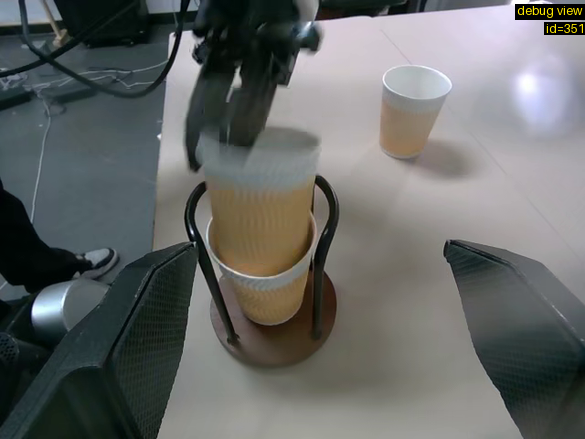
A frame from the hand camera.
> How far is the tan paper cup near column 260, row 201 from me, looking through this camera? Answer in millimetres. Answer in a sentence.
The tan paper cup near column 260, row 201 appears at a camera distance of 184 mm.
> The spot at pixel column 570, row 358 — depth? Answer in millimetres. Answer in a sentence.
From the viewpoint of this photo, the spot at pixel column 570, row 358 is 61 mm away.
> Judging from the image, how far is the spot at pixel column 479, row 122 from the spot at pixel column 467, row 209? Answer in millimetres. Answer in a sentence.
The segment joining the spot at pixel column 479, row 122 and the spot at pixel column 467, row 209 has a length of 162 mm.
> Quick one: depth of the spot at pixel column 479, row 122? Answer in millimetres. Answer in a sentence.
The range from the camera to the spot at pixel column 479, row 122 is 460 mm.
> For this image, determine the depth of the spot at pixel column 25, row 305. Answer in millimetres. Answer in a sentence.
The depth of the spot at pixel column 25, row 305 is 417 mm.
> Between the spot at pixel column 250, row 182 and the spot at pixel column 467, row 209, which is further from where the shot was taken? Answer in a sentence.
Between the spot at pixel column 467, row 209 and the spot at pixel column 250, row 182, the object deeper in the scene is the spot at pixel column 467, row 209.
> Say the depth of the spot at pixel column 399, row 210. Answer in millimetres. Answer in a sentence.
The spot at pixel column 399, row 210 has a depth from the camera of 366 mm.
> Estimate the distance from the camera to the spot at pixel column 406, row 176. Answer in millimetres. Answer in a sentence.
The camera is separated from the spot at pixel column 406, row 176 by 400 mm.
